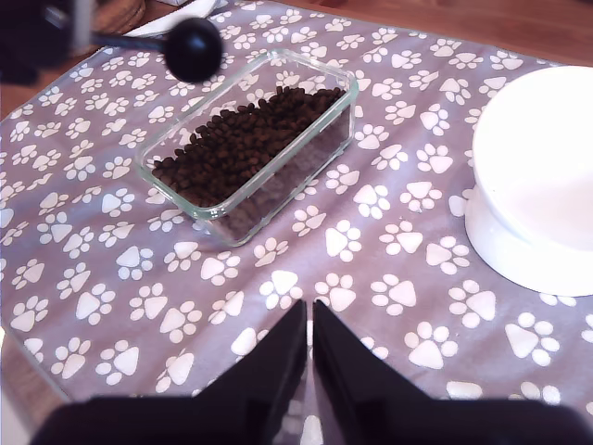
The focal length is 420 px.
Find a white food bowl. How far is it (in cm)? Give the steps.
Position in the image: (530, 206)
Opposite edges: (529, 74), (529, 287)
Span in pixels = 287 − 74 = 213 px
Physical span ≈ 14.2 cm
Distance from the camera = focal length × physical span / span in pixels = 420 × 14.2 / 213 = 28.0 cm
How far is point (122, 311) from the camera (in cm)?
34.2
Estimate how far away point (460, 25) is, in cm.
48.8
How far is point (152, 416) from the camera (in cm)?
5.4
